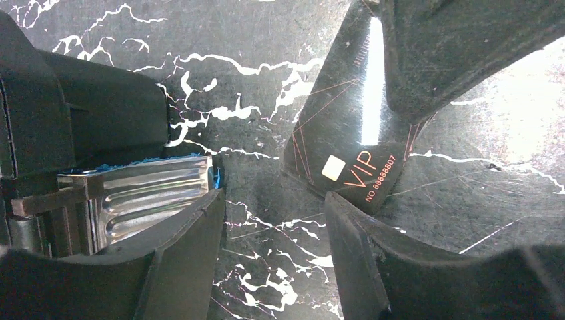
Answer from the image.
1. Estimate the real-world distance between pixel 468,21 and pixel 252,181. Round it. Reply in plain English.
Measured in 3D, the distance from pixel 468,21 to pixel 252,181 is 5 inches.
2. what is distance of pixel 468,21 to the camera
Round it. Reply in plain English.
Pixel 468,21 sits 3 inches from the camera.
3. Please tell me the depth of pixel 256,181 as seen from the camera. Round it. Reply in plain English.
The depth at pixel 256,181 is 7 inches.
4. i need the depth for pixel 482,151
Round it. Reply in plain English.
The range from the camera to pixel 482,151 is 5 inches.
